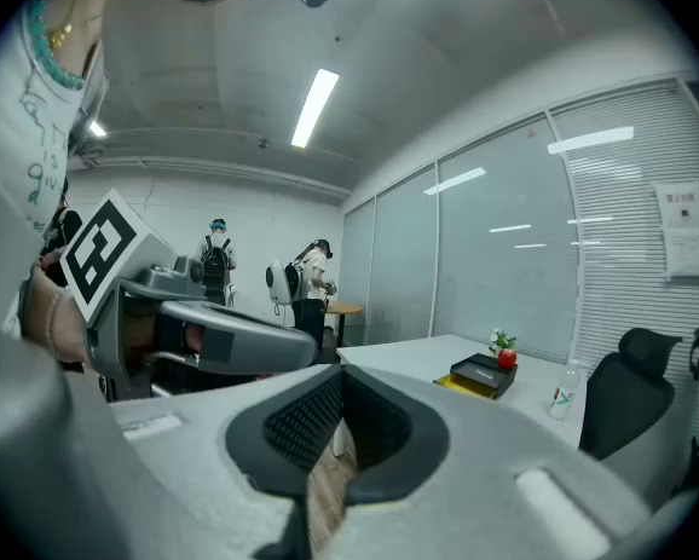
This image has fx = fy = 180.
<question>the depth at the spot at <446, 119>? Give it in m. Just the number.</question>
<answer>1.43</answer>
<question>So how far away from us is the spot at <266, 257> in this picture? Give it in m. Just the number.</question>
<answer>3.19</answer>
<question>Depth estimate for the spot at <350, 113>, please. Give it in m. Just the number.</question>
<answer>2.28</answer>
<question>Which is further into the scene, the spot at <356, 325> or the spot at <456, 218>?</question>
<answer>spot at <356, 325></answer>
<question>does the spot at <483, 312> sit closer to the lens than the spot at <367, 294> does
Reply YES or NO.</question>
<answer>YES</answer>
